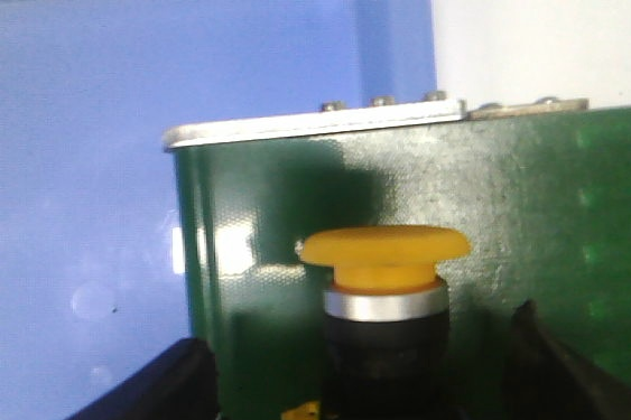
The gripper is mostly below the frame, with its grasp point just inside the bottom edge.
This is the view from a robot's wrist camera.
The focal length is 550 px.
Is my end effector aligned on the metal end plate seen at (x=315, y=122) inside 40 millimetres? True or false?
false

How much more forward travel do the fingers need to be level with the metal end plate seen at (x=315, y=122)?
The gripper's remaining advance to be level with the metal end plate seen at (x=315, y=122) is 36 millimetres.

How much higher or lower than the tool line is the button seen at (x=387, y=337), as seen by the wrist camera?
The up/down move of the end effector in its own frame that lines it up with the button seen at (x=387, y=337) is 17 millimetres up.

